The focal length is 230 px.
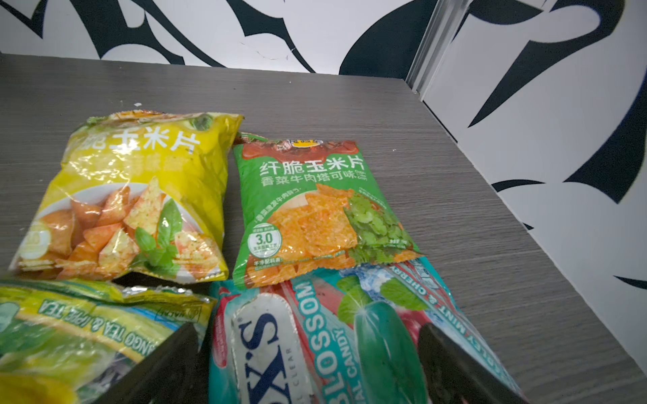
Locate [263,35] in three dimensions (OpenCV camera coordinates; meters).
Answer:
(-0.075, -0.250, 0.360)

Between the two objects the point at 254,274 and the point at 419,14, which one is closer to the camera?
the point at 254,274

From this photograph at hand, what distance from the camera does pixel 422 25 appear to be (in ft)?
1.28

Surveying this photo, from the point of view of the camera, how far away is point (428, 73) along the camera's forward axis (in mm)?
418

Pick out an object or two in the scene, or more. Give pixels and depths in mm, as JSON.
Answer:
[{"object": "teal packet", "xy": [315, 349], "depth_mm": 111}]

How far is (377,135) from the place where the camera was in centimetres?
29.0

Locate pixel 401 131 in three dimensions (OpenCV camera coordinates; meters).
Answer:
(0.121, -0.091, 0.303)

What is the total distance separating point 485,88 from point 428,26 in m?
0.15

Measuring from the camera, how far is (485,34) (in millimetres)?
323

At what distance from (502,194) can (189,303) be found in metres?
0.39

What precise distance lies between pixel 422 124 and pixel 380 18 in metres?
0.19

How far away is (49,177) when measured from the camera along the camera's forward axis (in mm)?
192

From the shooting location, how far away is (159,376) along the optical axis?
0.228 ft

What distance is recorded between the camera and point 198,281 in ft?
0.44

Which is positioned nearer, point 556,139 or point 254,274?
point 254,274

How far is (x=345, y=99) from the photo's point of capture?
334mm

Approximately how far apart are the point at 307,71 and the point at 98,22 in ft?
1.00

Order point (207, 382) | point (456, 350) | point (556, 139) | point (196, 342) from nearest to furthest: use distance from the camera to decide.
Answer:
point (456, 350), point (196, 342), point (207, 382), point (556, 139)
